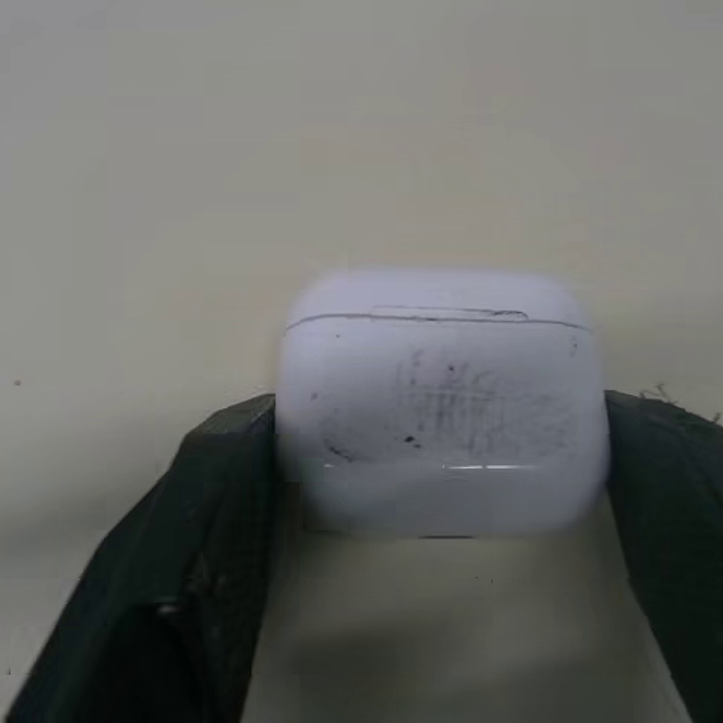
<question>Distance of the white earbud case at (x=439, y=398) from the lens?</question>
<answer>8.6 cm</answer>
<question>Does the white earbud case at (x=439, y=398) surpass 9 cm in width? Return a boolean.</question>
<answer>false</answer>
